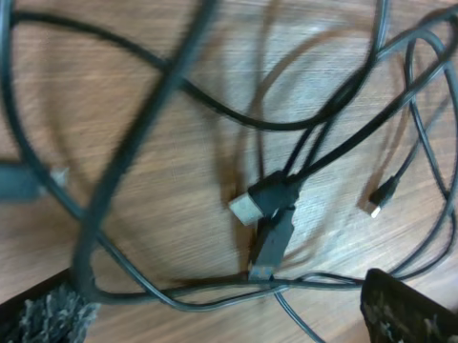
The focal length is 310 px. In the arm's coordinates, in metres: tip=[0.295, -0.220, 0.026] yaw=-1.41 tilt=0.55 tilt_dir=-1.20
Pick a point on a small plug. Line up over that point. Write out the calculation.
Small plug: at (376, 202)
Where the gripper would land: (180, 224)
Offset right in the picture ≈ 0.131 m
Offset up in the picture ≈ -0.020 m (measured in the arm's xy plane; from this camera angle, the point appears above the landing spot)
Picture right, in the arm's axes = (cos(yaw), sin(yaw)) = (cos(-1.41), sin(-1.41)) = (0.160, -0.987)
Picture up, in the arm's axes = (-sin(yaw), cos(yaw)) = (0.987, 0.160)
Move = offset right · picture right + offset up · picture up = 0.131 · (0.160, -0.987) + (-0.020) · (0.987, 0.160) = (0.001, -0.132) m
Goal = tip + move = (0.295, -0.220) + (0.001, -0.132) = (0.296, -0.352) m
Length of the move = √(0.001² + (-0.132)²) = 0.132 m
Already lined up (within 0.02 m)? 0.132 ≥ 0.02, so no
